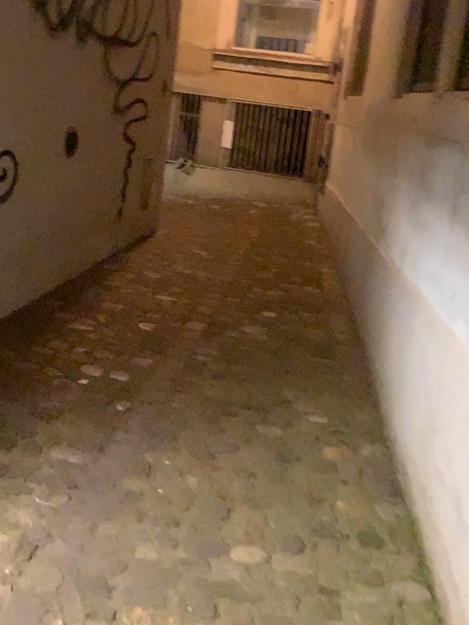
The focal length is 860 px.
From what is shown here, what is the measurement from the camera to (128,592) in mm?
2011

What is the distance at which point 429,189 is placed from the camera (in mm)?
2837

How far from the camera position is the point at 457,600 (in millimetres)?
2000

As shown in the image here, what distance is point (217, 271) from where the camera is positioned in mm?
4546

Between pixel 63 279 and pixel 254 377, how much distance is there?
1162 millimetres

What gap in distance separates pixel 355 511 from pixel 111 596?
2.53ft

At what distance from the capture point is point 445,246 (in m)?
2.53

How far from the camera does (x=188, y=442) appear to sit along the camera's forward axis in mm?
2726

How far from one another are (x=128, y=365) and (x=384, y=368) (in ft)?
3.13

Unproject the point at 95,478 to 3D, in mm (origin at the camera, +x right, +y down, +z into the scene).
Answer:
(-385, 459, 2447)

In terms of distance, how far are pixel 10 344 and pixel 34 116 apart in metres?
0.90

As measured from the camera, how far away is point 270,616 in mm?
1990

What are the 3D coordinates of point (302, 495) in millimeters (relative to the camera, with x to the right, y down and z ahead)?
(195, 516, 2504)

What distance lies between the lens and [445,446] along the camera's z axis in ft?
7.32

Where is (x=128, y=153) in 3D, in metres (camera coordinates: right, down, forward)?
(-0.57, -0.85, 4.54)

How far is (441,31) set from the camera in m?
3.18
